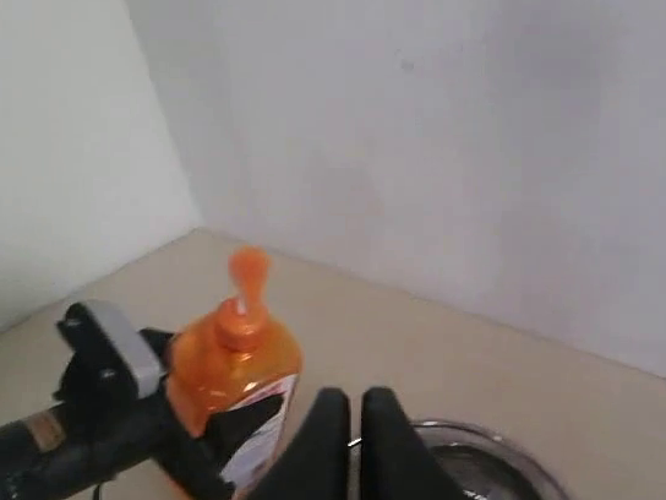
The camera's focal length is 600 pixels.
Measured left/right from the fingertips, the bottle sits 8 centimeters left.
Along where the gripper points, the separation between its tips and the bottle is 24 centimeters.
